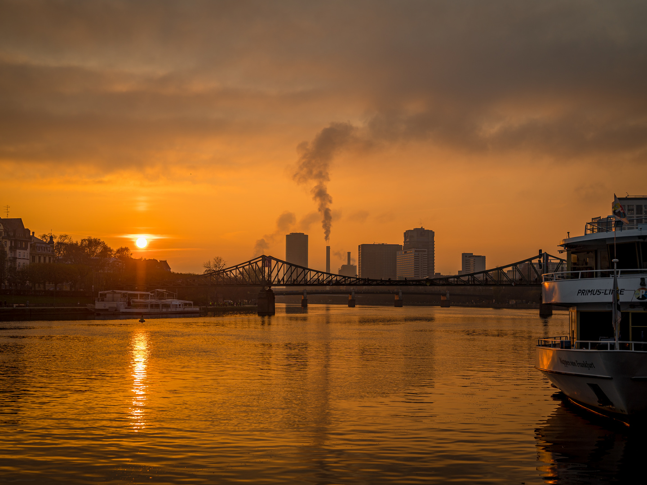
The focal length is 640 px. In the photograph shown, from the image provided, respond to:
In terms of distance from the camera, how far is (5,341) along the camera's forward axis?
72.0m

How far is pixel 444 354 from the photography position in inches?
2520

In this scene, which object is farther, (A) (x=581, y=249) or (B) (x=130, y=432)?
(A) (x=581, y=249)

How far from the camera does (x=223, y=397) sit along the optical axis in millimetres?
35926

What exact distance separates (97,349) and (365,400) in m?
41.4

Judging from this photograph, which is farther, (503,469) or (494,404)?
(494,404)

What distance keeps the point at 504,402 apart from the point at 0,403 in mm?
26306

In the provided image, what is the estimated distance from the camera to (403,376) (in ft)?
151

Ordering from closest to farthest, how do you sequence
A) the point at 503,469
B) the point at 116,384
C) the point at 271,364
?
the point at 503,469, the point at 116,384, the point at 271,364

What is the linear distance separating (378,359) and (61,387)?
96.2 feet

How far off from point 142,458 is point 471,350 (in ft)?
173

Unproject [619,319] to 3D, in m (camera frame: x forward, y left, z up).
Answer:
(26.46, -12.08, -3.15)

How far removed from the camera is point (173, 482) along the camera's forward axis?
64.7ft

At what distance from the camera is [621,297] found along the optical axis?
28211 millimetres

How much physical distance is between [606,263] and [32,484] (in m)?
26.3

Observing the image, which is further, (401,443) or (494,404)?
(494,404)

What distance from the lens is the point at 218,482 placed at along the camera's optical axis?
19.7 m

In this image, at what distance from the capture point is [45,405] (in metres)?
32.6

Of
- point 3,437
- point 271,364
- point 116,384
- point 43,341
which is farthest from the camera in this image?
point 43,341

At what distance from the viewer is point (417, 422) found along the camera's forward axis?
2904 cm

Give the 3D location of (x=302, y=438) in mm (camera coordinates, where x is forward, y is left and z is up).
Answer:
(25849, 859, -7877)

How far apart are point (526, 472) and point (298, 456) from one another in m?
7.75

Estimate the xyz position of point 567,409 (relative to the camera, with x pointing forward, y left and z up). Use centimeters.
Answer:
(3220, -1212, -833)
